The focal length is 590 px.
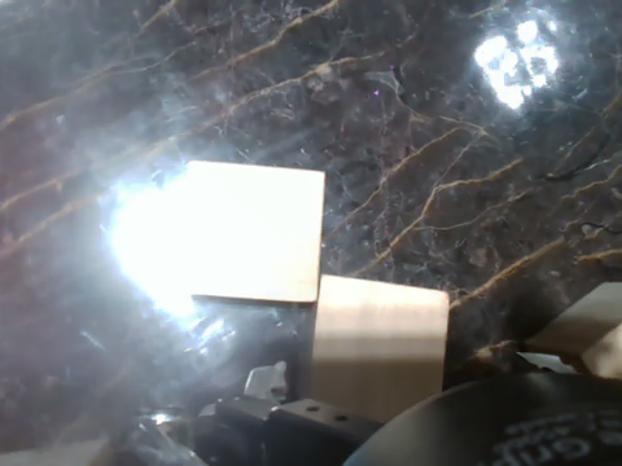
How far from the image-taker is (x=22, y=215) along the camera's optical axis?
247 millimetres

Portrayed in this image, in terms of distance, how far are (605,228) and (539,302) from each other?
48mm

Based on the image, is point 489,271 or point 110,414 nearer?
point 110,414

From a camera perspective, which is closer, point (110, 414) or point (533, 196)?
point (110, 414)

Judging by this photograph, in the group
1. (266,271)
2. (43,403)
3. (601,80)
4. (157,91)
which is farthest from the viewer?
(601,80)

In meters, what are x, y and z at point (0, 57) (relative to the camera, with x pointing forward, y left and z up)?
(0.253, 0.135, 0.076)

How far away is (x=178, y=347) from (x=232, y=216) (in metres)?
0.073

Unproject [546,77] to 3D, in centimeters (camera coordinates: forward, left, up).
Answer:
(28.3, -11.1, 7.4)

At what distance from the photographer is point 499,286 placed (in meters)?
0.269

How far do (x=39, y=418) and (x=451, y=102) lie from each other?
0.227 m

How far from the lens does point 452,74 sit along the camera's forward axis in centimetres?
27.7

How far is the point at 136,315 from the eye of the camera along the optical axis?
0.248 metres

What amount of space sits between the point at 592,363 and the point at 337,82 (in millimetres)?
157

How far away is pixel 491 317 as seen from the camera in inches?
10.49

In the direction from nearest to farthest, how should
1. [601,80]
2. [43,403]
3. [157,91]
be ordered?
[43,403] < [157,91] < [601,80]

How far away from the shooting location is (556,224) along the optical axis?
0.275m

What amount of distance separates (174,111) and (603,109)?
0.201m

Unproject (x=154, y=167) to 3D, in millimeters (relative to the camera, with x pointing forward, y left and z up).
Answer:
(256, 69, 29)

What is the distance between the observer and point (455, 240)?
269 millimetres

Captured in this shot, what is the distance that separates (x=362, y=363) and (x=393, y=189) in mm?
91

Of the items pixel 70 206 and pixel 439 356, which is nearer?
pixel 439 356

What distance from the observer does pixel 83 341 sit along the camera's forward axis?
9.62 inches

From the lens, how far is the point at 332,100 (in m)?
0.269
